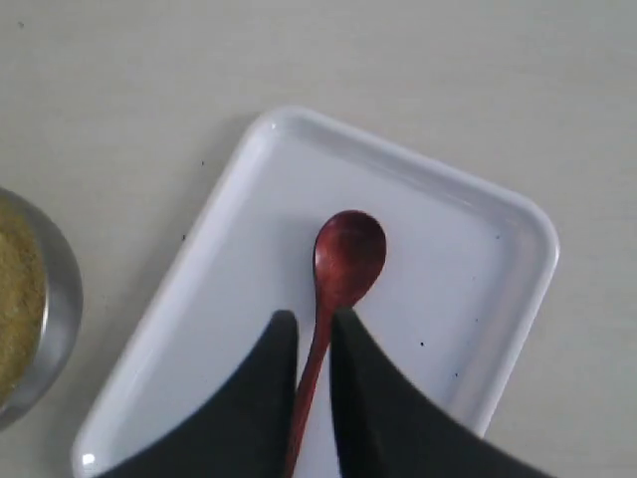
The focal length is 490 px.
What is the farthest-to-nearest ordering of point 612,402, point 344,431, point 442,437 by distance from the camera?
point 612,402
point 344,431
point 442,437

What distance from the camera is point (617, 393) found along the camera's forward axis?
25.7 centimetres

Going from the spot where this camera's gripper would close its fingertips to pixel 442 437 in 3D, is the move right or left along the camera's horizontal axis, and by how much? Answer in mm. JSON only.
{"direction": "right", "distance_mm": 18}

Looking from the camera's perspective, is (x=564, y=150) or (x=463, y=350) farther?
(x=564, y=150)

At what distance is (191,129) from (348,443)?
11.07 inches

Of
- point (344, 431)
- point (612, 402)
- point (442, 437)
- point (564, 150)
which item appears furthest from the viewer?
point (564, 150)

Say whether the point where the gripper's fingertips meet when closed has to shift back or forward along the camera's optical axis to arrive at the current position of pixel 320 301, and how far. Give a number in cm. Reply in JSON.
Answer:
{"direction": "forward", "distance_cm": 16.2}

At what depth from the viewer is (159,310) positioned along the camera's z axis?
30.0 centimetres

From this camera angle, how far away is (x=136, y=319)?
30.7 cm

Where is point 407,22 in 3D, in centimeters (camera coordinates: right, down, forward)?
(6.2, -13.3, 33.7)

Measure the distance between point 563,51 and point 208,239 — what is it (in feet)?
0.83

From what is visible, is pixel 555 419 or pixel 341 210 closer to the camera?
pixel 555 419

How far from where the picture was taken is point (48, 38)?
1.249ft

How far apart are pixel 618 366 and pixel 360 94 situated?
0.22 meters

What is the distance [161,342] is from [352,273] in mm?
124

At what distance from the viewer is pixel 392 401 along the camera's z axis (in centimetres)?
8.0

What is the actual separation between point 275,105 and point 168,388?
0.19 m

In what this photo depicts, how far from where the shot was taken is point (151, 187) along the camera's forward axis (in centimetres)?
33.1

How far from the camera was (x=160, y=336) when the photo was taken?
30.0 cm

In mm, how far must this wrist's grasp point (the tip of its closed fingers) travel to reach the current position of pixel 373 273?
167

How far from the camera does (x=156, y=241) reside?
0.32 m

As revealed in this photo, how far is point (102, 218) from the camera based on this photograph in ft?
1.08

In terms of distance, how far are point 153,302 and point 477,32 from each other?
0.27 meters

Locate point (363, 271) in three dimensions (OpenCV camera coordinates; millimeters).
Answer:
(27, 31, 284)

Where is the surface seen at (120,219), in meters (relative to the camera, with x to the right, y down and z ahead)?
(-0.130, 0.001, 0.328)

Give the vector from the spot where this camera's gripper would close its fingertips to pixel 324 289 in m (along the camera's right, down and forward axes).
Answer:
(0.005, 0.009, 0.163)

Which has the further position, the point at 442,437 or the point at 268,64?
the point at 268,64
